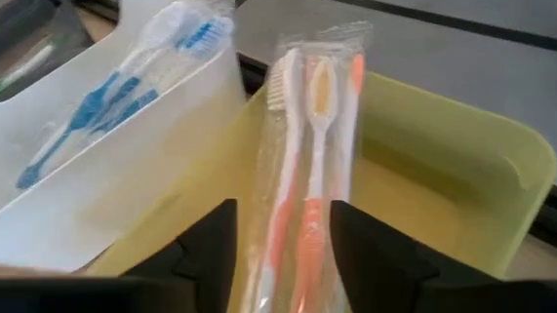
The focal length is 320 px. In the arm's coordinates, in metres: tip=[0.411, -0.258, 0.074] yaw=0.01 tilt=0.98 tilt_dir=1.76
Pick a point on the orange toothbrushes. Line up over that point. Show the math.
Orange toothbrushes: at (309, 172)
Where the gripper would land: (302, 247)
Offset right in the picture ≈ 0.007 m
Offset up in the picture ≈ 0.032 m
Picture right, in the arm's axes = (cos(yaw), sin(yaw)) = (cos(0.01), sin(0.01)) = (1.000, 0.010)
Picture up, in the arm's axes = (-sin(yaw), cos(yaw)) = (-0.010, 1.000)
Move = offset right × picture right + offset up × picture up = 0.007 × (1.000, 0.010) + 0.032 × (-0.010, 1.000) = (0.007, 0.032) m
Goal = tip + move = (0.411, -0.258) + (0.007, 0.032) = (0.418, -0.226) m
Distance to move = √(0.007² + 0.032²) = 0.033 m
Already lined up (within 0.02 m)? 0.033 ≥ 0.02, so no
